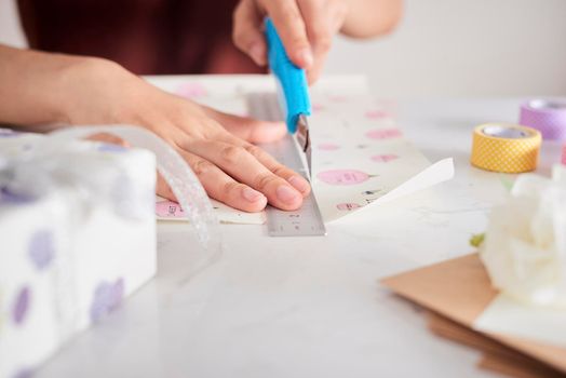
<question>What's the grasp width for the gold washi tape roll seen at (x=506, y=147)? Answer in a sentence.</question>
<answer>Edge to edge, the gold washi tape roll seen at (x=506, y=147) spans 4.9 centimetres.</answer>
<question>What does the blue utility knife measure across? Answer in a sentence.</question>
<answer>The estimated width of the blue utility knife is 2.4 centimetres.</answer>
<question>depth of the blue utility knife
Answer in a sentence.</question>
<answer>The blue utility knife lies at roughly 81.9 centimetres from the camera.</answer>
